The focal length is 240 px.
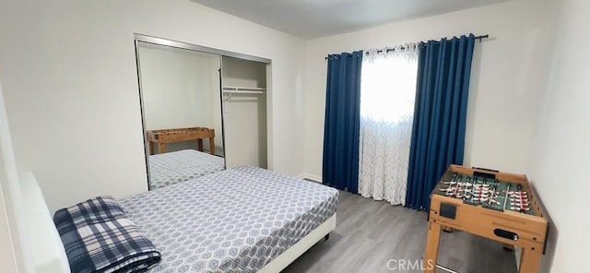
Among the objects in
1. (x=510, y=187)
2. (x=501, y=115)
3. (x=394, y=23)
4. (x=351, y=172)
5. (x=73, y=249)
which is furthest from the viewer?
(x=351, y=172)

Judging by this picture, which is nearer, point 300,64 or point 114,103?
point 114,103

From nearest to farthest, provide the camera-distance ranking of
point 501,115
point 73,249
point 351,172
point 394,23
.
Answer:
point 73,249
point 501,115
point 394,23
point 351,172

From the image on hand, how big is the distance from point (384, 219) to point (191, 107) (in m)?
2.65

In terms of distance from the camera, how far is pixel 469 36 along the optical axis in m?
2.54

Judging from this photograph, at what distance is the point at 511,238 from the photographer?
1456 millimetres

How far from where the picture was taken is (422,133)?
9.64 ft

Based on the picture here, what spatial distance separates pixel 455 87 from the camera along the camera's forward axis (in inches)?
104

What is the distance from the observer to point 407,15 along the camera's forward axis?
110 inches

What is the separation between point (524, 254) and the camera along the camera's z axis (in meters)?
1.43

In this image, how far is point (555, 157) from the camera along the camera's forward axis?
1.50 meters

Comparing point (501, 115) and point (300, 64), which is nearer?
point (501, 115)

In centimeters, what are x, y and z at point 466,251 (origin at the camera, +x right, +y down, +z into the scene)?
(163, 109, 229)

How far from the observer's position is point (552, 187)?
4.83ft

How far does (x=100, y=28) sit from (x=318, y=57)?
109 inches

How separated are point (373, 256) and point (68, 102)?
2816 millimetres

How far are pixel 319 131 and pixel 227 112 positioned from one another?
5.18ft

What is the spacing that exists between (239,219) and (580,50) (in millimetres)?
2324

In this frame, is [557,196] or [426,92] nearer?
[557,196]

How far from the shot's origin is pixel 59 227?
1.53m

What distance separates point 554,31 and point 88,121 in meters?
3.90

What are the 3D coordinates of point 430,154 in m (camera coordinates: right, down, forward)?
(1.64, 0.22, 2.92)

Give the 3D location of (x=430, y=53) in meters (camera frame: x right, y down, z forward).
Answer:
(1.57, -0.97, 2.79)
